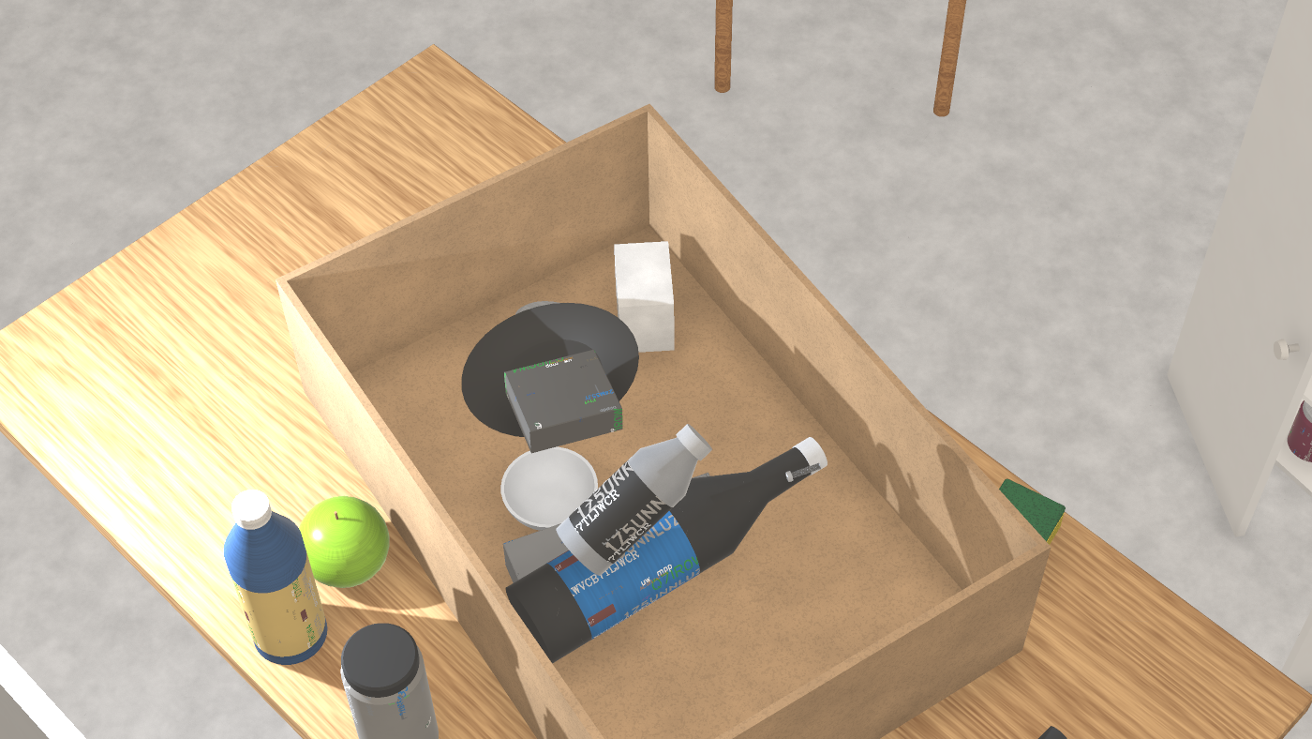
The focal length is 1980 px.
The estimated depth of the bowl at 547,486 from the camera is 1.8 metres.
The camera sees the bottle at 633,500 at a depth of 1.6 metres.
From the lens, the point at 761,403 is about 1.9 metres away.
